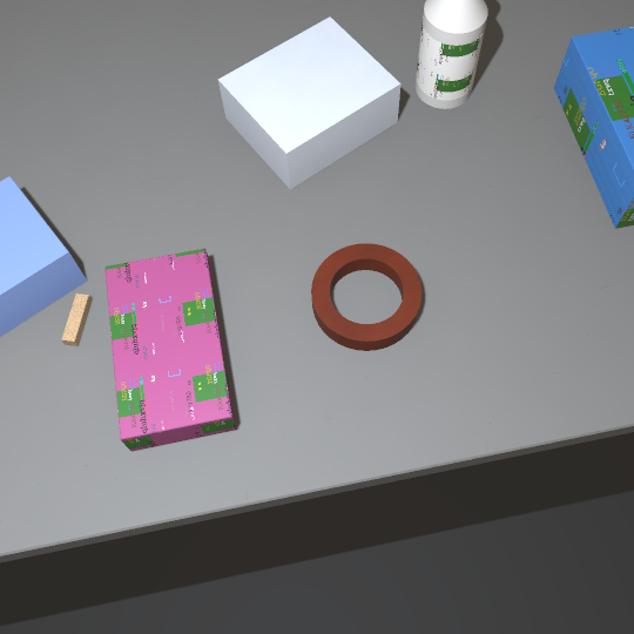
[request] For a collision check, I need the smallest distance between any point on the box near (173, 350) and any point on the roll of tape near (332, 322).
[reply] approx. 0.097 m
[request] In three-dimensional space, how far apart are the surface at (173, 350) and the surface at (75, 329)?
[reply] approx. 0.117 m
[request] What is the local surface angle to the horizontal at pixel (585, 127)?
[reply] approx. 90 degrees
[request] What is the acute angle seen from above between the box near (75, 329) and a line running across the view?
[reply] approx. 82 degrees
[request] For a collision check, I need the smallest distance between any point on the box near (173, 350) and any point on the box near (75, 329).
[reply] approx. 0.025 m
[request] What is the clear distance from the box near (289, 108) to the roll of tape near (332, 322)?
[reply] approx. 0.108 m
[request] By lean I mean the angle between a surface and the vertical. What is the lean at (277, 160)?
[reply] approx. 0 degrees
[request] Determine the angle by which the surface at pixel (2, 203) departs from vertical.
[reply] approx. 90 degrees
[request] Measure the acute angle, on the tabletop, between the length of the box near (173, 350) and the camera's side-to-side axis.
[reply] approx. 79 degrees
